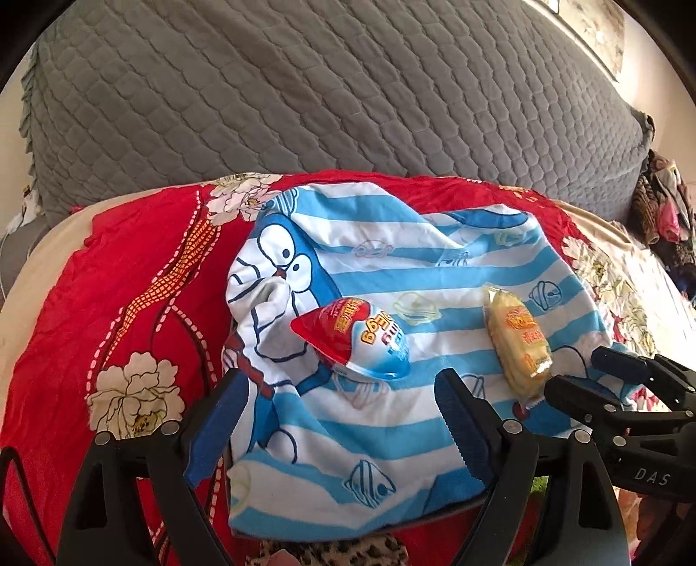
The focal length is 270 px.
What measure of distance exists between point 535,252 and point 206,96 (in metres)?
0.50

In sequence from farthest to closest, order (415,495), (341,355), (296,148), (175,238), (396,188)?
(296,148) → (396,188) → (175,238) → (341,355) → (415,495)

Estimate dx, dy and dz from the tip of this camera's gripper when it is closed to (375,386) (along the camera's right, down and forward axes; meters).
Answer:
(0.020, 0.021, 0.032)

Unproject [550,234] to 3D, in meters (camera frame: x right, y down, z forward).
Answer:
(0.313, -0.097, 0.310)

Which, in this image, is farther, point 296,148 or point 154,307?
point 296,148

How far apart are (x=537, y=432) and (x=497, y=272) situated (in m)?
0.16

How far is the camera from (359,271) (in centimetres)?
23.3

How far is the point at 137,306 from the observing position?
17.5 centimetres

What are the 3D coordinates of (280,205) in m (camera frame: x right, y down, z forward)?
(-0.049, -0.072, 0.197)

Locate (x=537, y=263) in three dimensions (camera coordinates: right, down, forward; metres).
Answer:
(0.208, -0.037, 0.233)

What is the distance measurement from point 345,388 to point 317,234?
11.8 cm

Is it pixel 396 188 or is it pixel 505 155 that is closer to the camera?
pixel 396 188

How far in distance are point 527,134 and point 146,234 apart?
728 mm

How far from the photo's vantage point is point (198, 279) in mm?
208

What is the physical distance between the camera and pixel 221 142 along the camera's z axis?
1.130 feet

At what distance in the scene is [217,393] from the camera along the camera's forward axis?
0.09m

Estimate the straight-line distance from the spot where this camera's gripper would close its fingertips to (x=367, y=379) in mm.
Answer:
30

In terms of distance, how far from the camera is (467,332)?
199mm

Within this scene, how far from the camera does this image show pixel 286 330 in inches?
6.93

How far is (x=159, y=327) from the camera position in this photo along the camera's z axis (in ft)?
0.57

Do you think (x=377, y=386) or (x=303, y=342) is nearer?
(x=377, y=386)

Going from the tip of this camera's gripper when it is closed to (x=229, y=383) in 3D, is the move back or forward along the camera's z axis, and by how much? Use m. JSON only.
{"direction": "back", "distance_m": 0.037}

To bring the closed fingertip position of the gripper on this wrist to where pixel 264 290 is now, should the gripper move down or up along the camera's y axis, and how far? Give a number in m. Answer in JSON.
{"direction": "up", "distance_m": 0.039}

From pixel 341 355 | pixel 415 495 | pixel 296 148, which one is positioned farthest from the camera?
pixel 296 148

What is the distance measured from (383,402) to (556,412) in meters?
0.14

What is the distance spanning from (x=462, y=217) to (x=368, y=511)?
9.18 inches

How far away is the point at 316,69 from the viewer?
0.985ft
